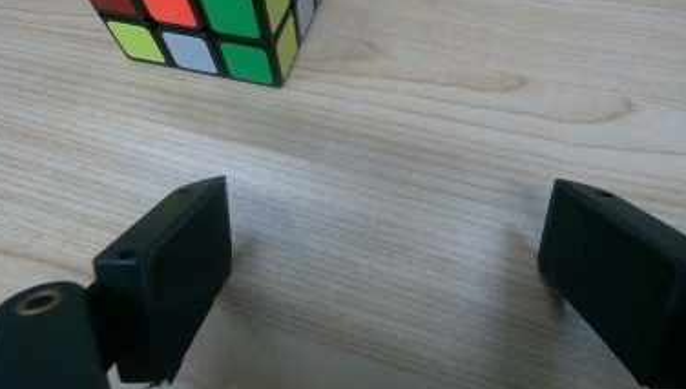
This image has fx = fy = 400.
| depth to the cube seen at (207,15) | 105 mm |
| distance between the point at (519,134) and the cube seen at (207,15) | 95 mm |
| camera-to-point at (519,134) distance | 118 mm |
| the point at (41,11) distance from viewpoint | 145 mm |
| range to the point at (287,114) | 122 mm |
